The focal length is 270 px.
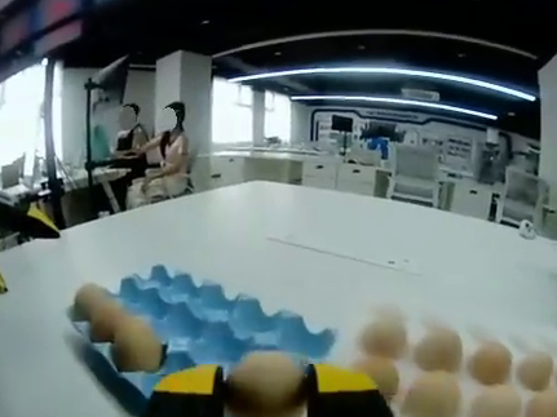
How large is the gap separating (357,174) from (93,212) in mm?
2354

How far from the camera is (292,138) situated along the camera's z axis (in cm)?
646.3

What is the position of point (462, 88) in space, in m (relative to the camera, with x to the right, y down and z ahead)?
(3.914, -2.697, 4.434)

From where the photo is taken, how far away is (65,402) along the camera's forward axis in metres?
0.123

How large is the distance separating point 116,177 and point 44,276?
1893mm

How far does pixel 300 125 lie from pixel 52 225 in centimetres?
664.2

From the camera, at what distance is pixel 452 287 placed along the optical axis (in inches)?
13.24

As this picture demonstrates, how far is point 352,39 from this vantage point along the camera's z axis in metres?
3.352

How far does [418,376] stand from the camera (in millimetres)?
145

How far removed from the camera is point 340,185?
2.621 m

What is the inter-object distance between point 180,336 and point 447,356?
0.222 m

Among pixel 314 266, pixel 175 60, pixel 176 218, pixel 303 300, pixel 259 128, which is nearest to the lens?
pixel 303 300

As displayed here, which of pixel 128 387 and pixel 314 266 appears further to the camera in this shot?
pixel 314 266

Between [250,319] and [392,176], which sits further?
[392,176]

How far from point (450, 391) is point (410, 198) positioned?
2.431 meters

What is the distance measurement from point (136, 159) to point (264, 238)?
2.243 metres

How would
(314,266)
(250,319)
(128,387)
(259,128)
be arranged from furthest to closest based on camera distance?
1. (259,128)
2. (314,266)
3. (250,319)
4. (128,387)

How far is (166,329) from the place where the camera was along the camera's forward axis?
205 mm

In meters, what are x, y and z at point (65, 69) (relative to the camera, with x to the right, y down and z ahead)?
(-3.425, -2.469, 3.003)

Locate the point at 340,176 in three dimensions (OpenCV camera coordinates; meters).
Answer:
(0.607, -0.323, 2.610)

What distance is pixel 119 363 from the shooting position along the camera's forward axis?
149mm

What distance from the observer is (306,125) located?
21.545 ft

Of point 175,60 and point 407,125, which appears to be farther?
point 407,125
